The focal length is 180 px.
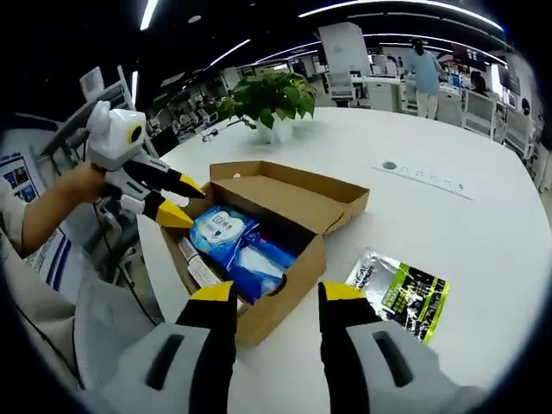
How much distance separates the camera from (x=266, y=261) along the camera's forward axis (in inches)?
9.66

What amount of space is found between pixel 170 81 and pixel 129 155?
6.651 metres

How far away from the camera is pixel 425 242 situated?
0.736 feet

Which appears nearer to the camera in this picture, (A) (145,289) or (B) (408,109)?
(A) (145,289)

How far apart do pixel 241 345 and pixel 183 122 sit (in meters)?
6.936

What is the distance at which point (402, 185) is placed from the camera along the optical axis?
33.7 centimetres

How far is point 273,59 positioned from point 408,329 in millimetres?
6865

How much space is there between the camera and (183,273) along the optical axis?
0.220 m

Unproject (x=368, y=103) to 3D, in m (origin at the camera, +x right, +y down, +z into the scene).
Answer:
(1.696, -1.851, 2.680)

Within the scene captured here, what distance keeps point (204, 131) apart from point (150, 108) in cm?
557.6

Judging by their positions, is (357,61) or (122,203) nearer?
(122,203)

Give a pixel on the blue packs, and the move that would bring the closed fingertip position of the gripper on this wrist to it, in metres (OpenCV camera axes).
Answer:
(232,237), offset (-0.088, 0.002, 0.176)

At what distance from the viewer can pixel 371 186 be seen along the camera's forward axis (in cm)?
36.6

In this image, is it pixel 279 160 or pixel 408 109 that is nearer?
pixel 279 160

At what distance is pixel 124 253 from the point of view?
1.493m

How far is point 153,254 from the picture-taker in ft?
1.274

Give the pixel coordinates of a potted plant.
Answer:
(272,96)

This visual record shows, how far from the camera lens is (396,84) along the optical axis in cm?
196.4

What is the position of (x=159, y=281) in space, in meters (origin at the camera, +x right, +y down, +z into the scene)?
(-0.261, 0.172, 0.316)
